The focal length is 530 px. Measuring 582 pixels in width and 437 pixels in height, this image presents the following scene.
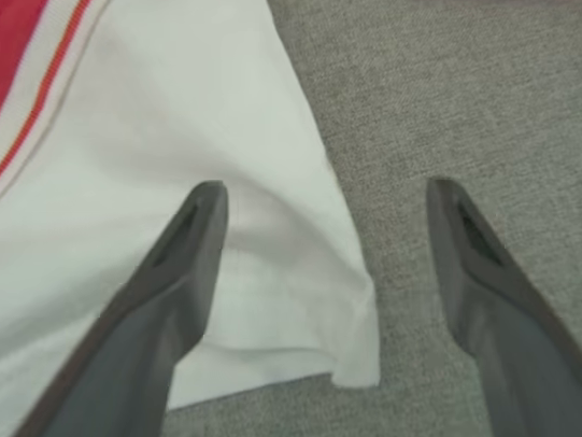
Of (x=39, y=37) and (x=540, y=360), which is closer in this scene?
(x=540, y=360)

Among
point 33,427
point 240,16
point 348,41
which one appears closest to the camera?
point 33,427

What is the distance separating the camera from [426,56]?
0.521ft

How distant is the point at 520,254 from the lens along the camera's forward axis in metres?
0.138

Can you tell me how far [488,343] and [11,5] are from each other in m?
0.149

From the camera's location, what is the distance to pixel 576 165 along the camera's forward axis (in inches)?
5.63

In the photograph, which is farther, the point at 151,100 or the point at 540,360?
the point at 151,100

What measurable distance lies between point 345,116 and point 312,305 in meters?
0.057

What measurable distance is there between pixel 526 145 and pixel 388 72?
4.5 centimetres

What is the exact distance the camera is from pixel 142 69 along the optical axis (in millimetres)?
136

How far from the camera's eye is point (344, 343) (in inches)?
5.14

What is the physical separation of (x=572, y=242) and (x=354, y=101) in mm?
71

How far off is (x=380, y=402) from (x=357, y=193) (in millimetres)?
53

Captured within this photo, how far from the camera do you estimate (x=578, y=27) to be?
0.156 meters

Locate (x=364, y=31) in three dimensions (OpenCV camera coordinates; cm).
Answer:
(2.4, -6.0, 16.4)

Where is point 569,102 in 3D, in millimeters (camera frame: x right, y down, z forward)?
(81, -33, 149)

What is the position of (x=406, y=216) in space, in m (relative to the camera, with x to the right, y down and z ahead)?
(0.031, 0.000, 0.145)

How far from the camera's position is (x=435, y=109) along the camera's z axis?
15.3 cm

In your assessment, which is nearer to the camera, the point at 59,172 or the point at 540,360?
the point at 540,360

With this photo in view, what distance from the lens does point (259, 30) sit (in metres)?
0.140

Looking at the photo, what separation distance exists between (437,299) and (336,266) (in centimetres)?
3.1

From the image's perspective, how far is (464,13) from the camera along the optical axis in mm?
163

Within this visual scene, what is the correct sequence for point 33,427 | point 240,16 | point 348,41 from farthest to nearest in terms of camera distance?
point 348,41
point 240,16
point 33,427
